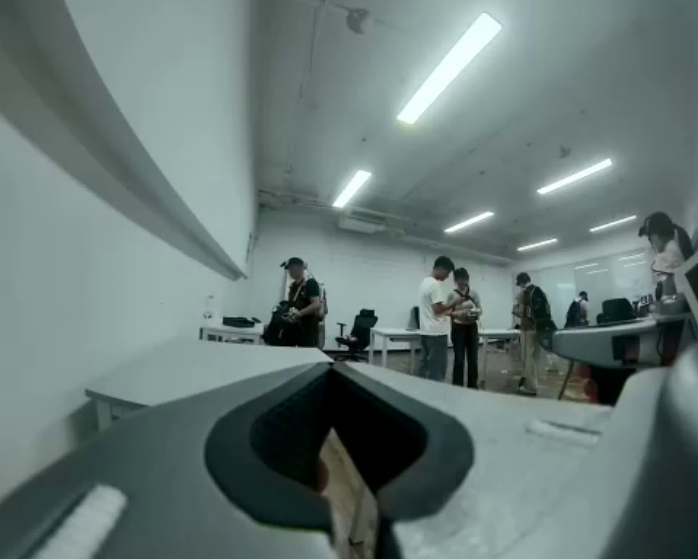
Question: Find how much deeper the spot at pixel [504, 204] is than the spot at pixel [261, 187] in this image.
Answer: The spot at pixel [504, 204] is farther by 2.0 ft.

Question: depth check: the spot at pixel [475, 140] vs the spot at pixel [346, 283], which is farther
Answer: It's the spot at pixel [346, 283].

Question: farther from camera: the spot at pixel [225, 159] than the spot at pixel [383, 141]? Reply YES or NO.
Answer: NO

